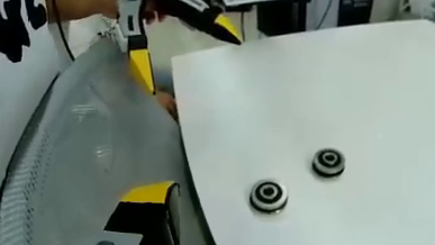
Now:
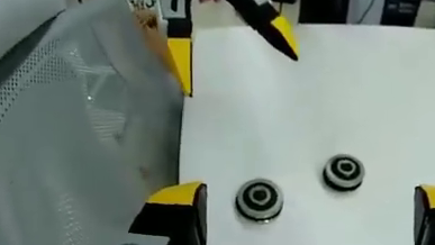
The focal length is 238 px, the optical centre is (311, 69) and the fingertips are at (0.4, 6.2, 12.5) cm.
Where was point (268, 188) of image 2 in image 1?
[274, 185]
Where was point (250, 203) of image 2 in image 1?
[261, 199]
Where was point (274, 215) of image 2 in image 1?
[282, 206]
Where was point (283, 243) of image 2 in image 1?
[293, 226]
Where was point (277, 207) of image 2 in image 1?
[283, 199]
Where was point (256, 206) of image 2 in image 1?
[267, 200]
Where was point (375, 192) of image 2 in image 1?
[358, 175]
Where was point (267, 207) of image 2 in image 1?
[275, 200]
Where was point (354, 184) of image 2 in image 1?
[338, 170]
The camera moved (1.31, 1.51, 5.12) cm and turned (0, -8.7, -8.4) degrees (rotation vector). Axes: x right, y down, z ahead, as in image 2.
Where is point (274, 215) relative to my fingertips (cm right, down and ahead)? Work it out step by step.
In image 1: (282, 206)
Lens distortion: too large to triangulate
Depth by eye ≈ 18.1 cm
Right of the camera ≈ -3.2 cm
Down from the camera ≈ 12.9 cm
From the fingertips = (right, down, depth) − fingertips = (-3.2, 12.9, 18.1) − (0.4, 6.2, 12.5) = (-3.6, 6.7, 5.6) cm
If I closed now, would that point be between the fingertips? no
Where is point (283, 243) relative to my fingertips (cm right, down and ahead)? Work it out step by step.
In image 1: (293, 226)
Lens distortion: too large to triangulate
Depth by eye ≈ 16.7 cm
Right of the camera ≈ -2.4 cm
Down from the camera ≈ 15.2 cm
From the fingertips = (right, down, depth) − fingertips = (-2.4, 15.2, 16.7) − (0.4, 6.2, 12.5) = (-2.8, 9.0, 4.2) cm
If I closed now, would that point be between the fingertips? no
